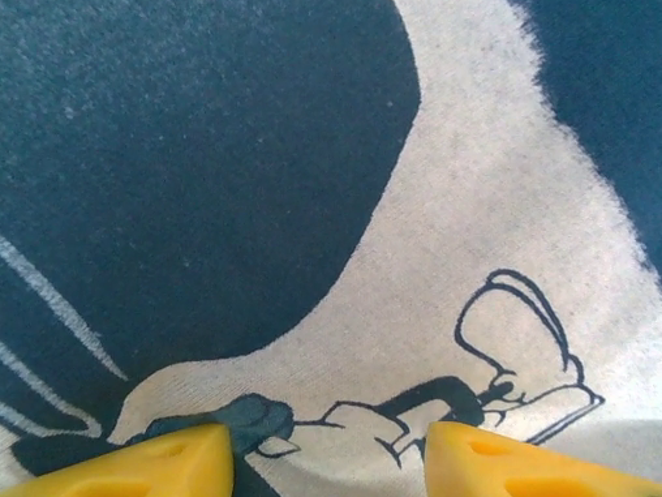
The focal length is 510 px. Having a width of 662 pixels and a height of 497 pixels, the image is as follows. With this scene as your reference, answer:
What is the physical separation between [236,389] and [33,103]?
54 millimetres

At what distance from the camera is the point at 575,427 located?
104 millimetres

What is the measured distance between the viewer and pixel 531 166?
3.31 inches

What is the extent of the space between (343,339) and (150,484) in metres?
0.038

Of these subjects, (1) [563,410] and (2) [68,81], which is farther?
(1) [563,410]

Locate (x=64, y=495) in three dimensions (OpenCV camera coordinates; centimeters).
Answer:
(-3.5, 3.2, 6.5)

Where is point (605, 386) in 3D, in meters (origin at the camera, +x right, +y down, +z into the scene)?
(0.054, 0.027, 0.101)

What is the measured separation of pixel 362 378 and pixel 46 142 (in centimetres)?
6.3

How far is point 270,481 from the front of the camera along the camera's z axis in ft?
0.302

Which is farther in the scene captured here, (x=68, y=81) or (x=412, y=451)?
(x=412, y=451)

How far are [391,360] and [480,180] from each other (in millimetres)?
35

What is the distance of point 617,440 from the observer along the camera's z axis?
10.5 cm

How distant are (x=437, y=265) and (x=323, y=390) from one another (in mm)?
30

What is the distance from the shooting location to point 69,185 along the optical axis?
0.069m

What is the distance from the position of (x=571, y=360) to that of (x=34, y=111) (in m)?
0.100

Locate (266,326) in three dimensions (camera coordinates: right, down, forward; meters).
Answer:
(-0.011, 0.013, 0.086)

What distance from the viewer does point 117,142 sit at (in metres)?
0.070

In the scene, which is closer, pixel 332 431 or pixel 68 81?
pixel 68 81

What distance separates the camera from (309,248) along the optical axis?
0.082m

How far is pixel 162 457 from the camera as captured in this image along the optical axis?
0.249ft

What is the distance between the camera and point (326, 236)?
0.271ft
